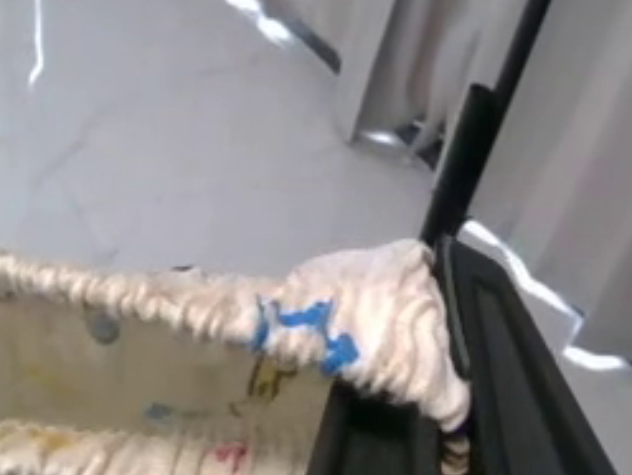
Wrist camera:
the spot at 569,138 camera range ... 1.65 meters
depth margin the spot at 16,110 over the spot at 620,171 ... 0.38 meters
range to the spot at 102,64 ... 2.17 meters
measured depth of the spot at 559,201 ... 1.69 meters
